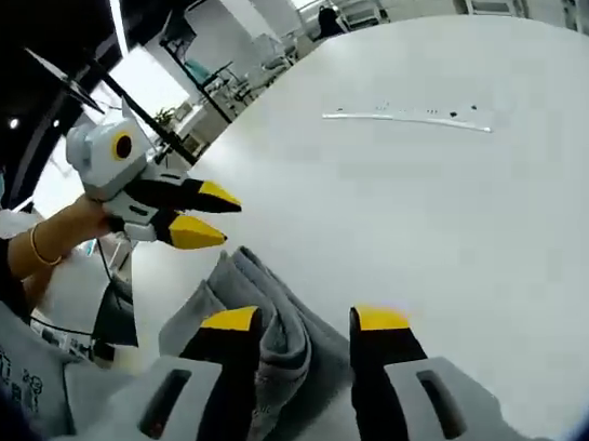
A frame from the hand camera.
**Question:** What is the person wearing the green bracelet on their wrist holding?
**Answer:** The bracelet is yellow, not green; they hold a white and black gripper with yellow tips.

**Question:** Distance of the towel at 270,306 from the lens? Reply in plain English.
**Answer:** The camera is separated from the towel at 270,306 by 18.0cm.

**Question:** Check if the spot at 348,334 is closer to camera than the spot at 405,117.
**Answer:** yep

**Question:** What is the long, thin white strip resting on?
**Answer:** The long, thin white strip is resting on the white tabletop.

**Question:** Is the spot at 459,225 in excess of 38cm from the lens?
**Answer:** nope

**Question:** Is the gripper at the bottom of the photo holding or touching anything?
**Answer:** Its open fingers are at the folded grey cloth, but they don't appear to be gripping it firmly.

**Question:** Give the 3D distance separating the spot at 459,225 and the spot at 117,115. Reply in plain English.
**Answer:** A straight line from the spot at 459,225 to the spot at 117,115 would be 484.1cm long.

